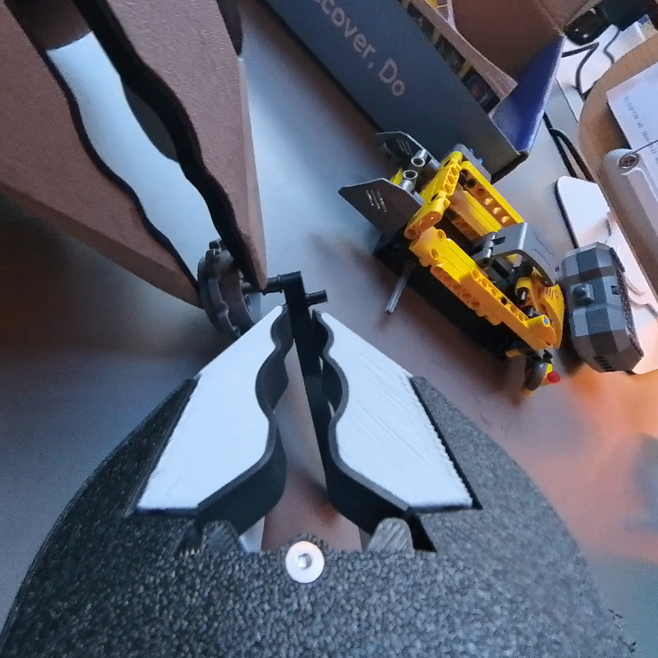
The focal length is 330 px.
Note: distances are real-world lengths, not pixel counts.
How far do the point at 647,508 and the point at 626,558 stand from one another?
0.062m

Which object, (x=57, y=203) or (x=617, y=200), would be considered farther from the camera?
(x=617, y=200)

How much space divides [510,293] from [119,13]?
211mm

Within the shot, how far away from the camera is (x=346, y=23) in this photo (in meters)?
0.216

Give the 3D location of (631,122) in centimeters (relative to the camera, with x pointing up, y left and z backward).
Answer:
(15.5, -22.9, -28.3)

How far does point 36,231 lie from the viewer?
0.121m

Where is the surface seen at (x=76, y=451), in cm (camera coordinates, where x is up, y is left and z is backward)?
(-4.3, 8.7, -10.6)

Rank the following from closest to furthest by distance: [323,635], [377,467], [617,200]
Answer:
1. [323,635]
2. [377,467]
3. [617,200]

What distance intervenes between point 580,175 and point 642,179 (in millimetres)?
205

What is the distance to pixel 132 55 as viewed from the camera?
77 mm

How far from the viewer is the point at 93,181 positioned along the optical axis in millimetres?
82

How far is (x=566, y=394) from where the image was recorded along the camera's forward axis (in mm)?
279

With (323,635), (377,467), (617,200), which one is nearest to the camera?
(323,635)

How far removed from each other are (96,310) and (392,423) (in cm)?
11.7

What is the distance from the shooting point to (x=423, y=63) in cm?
21.3

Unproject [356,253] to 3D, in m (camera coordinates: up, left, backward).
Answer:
(0.044, -0.015, -0.206)

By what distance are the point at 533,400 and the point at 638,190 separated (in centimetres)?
17.8

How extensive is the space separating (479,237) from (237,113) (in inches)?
6.86

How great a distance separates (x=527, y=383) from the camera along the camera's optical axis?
0.748 ft

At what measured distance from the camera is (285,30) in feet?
0.770

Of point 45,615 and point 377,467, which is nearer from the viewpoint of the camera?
point 45,615

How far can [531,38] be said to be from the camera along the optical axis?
357mm
